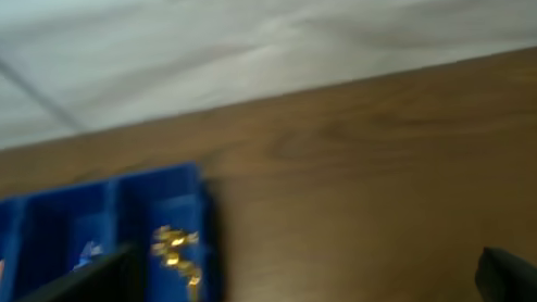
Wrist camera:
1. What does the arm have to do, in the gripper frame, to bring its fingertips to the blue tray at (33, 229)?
314 millimeters to the left; 197 millimeters down; 215 millimeters forward.
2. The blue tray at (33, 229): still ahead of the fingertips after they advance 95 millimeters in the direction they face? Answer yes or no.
Yes.
